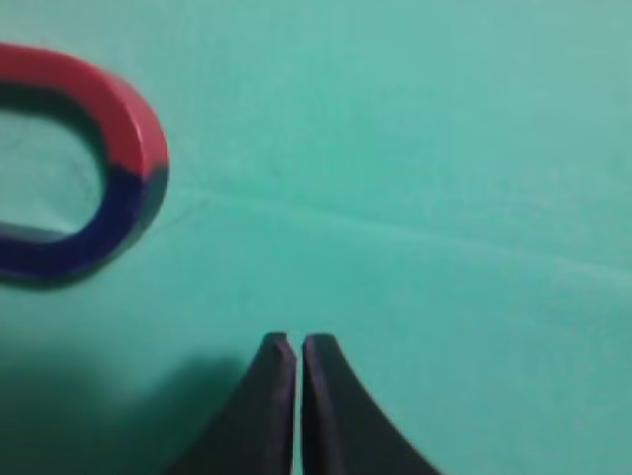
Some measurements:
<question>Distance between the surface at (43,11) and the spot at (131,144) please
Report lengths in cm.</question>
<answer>5.7 centimeters</answer>
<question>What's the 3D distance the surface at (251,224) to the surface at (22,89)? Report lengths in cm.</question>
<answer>7.8 centimeters</answer>
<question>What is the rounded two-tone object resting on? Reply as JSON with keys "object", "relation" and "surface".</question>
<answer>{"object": "rounded two-tone object", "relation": "on", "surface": "green surface"}</answer>
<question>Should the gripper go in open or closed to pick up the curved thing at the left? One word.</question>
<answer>Open</answer>
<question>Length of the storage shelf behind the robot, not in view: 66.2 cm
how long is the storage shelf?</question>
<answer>The storage shelf is 66.2 cm long.</answer>
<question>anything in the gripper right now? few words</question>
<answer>No, nothing held</answer>
